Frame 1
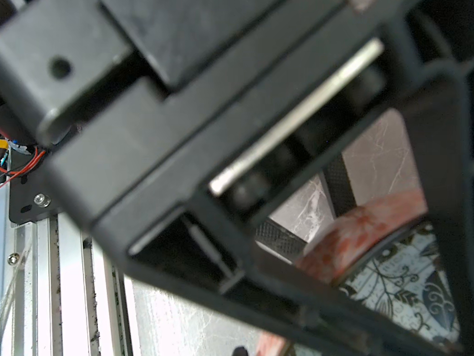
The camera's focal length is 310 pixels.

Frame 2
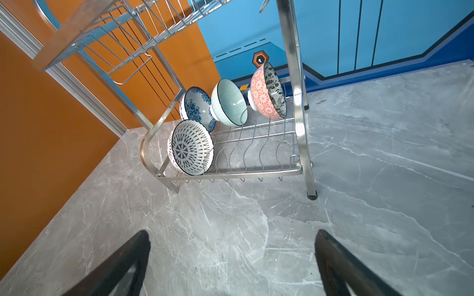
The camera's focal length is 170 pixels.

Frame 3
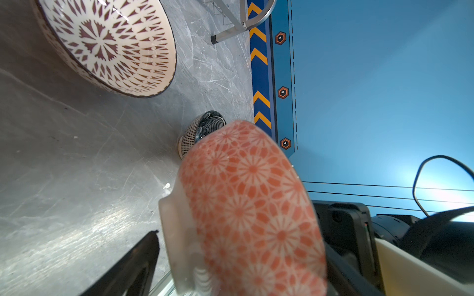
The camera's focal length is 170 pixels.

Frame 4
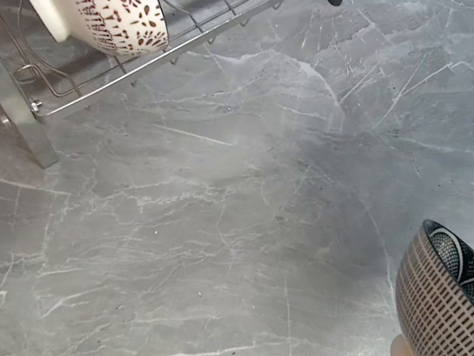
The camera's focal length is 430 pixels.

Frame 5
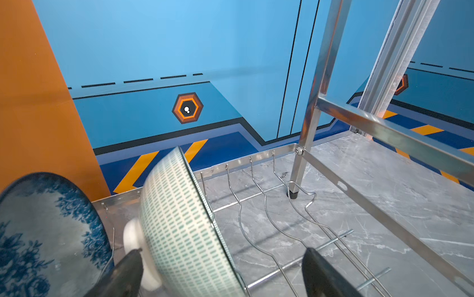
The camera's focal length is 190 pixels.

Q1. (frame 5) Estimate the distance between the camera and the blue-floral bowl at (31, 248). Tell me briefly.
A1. The blue-floral bowl at (31, 248) sits about 12.8 cm away.

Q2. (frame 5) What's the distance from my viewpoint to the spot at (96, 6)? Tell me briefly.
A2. I'd estimate 18.4 cm.

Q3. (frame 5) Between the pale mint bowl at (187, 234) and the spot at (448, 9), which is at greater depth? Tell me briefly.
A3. The spot at (448, 9) is further.

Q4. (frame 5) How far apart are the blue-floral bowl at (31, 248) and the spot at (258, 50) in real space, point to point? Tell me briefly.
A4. It comes to 32.6 cm.

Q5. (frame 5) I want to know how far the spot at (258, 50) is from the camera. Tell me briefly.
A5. Looks like 29.8 cm.

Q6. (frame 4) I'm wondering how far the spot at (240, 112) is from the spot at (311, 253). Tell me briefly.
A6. Roughly 12.5 cm in a straight line.

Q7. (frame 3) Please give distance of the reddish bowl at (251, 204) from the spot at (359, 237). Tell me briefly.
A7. They're about 10.8 cm apart.

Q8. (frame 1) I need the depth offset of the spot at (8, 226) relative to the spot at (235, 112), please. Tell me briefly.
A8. Roughly 26.2 cm farther from the camera.

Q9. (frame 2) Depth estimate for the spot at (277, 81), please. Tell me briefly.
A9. The camera is 37.6 cm from the spot at (277, 81).

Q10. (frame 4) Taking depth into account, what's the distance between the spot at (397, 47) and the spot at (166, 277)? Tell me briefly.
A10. That's roughly 31.7 cm.

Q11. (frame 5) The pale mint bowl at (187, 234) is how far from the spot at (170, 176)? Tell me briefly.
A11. roughly 3.5 cm

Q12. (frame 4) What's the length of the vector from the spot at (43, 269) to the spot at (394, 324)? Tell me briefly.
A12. The distance is about 26.5 cm.

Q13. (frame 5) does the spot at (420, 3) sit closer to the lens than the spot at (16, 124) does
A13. No.

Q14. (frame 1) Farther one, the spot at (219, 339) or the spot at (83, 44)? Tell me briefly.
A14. The spot at (219, 339), I'd say.

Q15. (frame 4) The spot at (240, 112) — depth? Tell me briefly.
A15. It's about 36.7 cm away.

